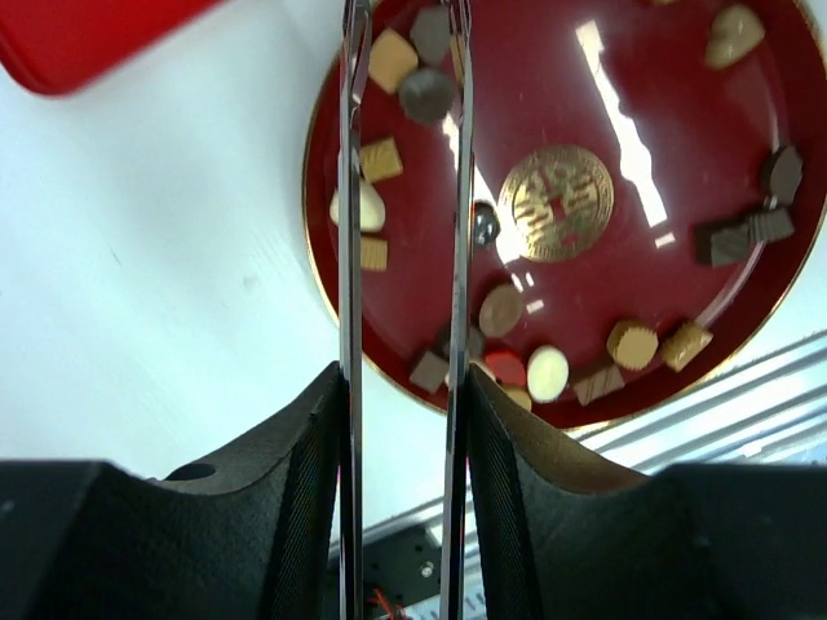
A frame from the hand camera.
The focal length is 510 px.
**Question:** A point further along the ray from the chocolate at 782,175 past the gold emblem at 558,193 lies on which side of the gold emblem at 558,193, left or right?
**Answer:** Left

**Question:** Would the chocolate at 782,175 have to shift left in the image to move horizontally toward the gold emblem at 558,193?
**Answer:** Yes

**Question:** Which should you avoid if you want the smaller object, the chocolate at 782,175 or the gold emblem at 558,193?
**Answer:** The gold emblem

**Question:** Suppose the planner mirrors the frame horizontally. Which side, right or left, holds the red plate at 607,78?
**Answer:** Left

